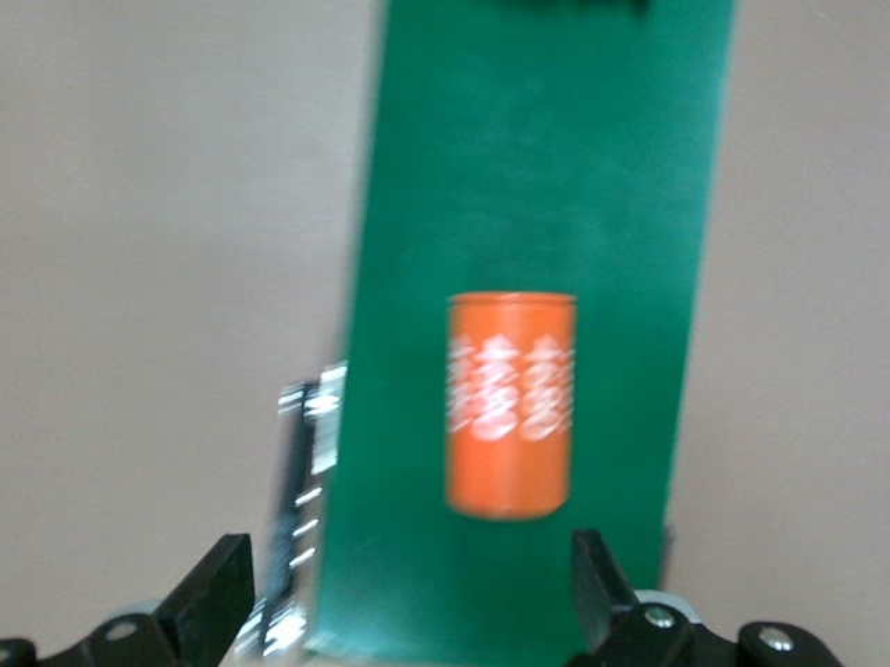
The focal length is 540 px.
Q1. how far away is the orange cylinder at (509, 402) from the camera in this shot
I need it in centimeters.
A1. Roughly 21.6 centimeters.

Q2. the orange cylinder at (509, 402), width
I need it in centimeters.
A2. About 5.2 centimeters, judging by the image.

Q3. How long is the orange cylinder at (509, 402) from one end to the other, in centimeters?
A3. 9.3 centimeters end to end.

